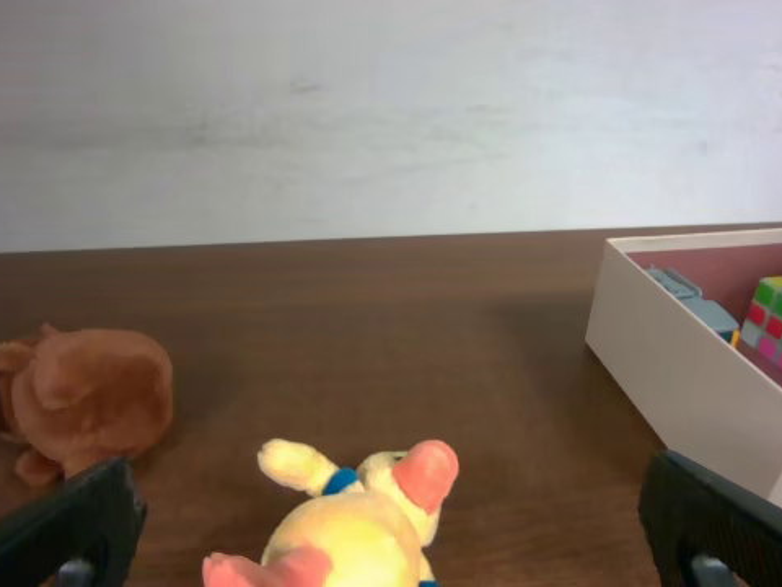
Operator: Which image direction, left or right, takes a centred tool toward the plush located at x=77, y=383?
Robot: left
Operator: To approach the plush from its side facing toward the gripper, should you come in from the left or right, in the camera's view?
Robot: right
